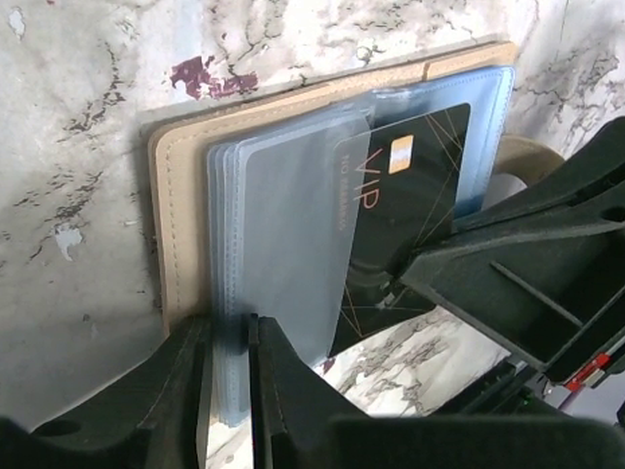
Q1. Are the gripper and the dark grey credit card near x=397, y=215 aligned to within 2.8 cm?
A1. no

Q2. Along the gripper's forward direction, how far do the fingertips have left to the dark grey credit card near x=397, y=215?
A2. roughly 0.041 m

